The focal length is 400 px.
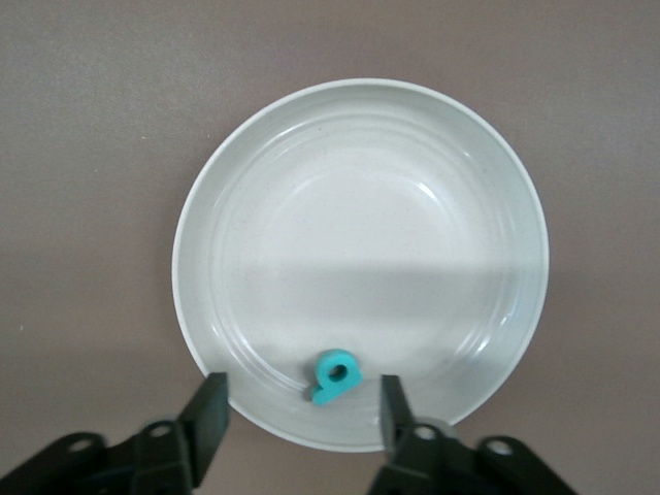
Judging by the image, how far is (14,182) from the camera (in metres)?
0.207

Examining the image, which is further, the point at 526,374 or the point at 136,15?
the point at 526,374

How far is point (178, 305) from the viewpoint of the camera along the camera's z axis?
0.655ft

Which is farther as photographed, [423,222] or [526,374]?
[526,374]

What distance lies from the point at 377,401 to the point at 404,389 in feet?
0.058

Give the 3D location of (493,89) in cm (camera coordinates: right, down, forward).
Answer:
(9.1, -9.1, 22.5)

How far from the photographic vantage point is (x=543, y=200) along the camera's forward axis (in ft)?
0.778

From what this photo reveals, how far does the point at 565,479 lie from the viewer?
0.876ft

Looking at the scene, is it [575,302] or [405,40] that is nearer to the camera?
[405,40]

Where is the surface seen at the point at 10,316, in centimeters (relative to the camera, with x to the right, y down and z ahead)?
(-17.6, 3.7, 21.6)

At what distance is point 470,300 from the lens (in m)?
0.234

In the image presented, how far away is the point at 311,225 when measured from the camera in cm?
22.1

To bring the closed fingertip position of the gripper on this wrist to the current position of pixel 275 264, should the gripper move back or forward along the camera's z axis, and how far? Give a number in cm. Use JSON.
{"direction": "forward", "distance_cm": 5.8}

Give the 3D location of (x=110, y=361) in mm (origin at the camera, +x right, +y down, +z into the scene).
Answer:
(-126, 64, 225)

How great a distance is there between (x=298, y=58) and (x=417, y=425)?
0.186m

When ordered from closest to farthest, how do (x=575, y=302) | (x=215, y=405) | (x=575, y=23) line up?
(x=215, y=405)
(x=575, y=23)
(x=575, y=302)

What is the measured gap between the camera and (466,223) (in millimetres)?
226

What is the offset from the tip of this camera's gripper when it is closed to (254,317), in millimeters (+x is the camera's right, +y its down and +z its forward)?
(-33, -22, 61)

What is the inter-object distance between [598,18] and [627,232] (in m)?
0.127

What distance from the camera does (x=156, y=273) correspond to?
0.724 feet

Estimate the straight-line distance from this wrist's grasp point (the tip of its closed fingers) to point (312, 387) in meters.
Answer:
0.074

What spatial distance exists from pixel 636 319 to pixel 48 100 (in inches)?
14.45

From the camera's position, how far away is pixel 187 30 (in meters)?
0.204

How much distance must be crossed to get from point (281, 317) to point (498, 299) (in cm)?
12.6

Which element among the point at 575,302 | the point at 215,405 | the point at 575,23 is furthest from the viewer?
the point at 575,302

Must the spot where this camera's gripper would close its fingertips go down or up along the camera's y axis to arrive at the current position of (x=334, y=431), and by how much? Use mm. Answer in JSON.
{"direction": "down", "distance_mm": 47}

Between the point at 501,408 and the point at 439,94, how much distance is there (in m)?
0.197
